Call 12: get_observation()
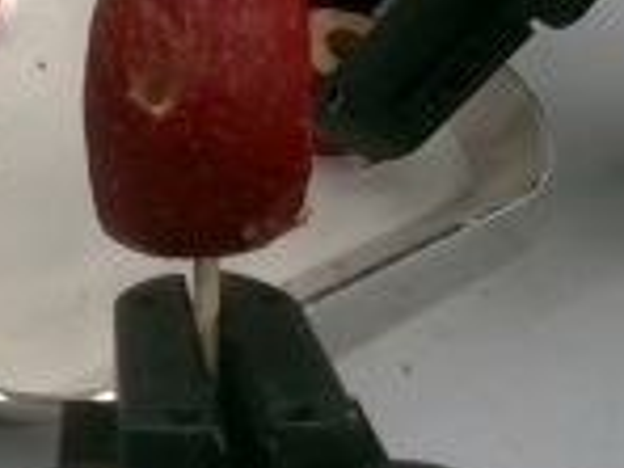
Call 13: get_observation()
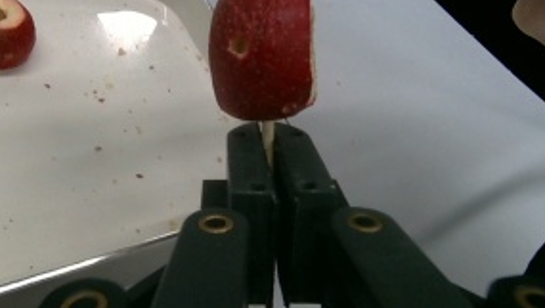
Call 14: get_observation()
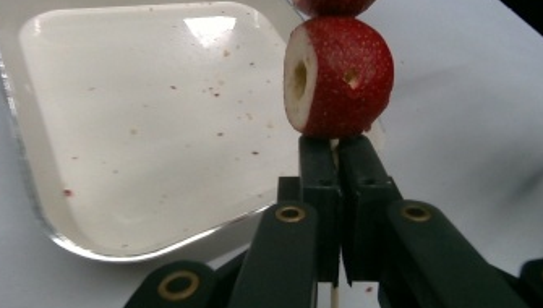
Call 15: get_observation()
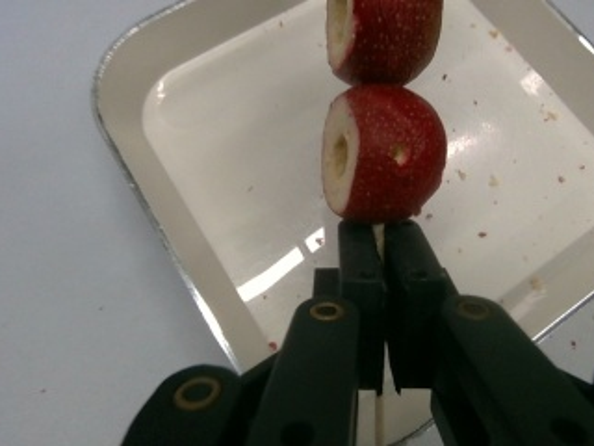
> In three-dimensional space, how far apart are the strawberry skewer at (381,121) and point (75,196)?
Approx. 11.1 centimetres
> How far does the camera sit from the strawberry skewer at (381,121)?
Approx. 8.1 centimetres
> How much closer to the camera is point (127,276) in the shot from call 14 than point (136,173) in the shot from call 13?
2.4 centimetres
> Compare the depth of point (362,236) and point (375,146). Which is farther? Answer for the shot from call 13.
Point (375,146)
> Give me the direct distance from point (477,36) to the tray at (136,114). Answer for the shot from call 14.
Approx. 31.4 centimetres
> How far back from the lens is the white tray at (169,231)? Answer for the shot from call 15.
Approx. 12.1 centimetres
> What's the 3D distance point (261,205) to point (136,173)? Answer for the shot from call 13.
Approx. 9.1 centimetres
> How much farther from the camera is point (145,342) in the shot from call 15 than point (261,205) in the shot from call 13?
5.5 centimetres
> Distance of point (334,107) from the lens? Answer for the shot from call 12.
Approx. 17.7 centimetres
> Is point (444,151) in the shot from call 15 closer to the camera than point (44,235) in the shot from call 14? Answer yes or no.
Yes
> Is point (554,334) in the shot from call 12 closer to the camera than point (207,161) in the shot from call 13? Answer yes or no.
No
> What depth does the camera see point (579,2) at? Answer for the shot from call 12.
Approx. 16.2 centimetres
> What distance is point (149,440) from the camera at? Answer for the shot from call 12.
Approx. 7.2 centimetres
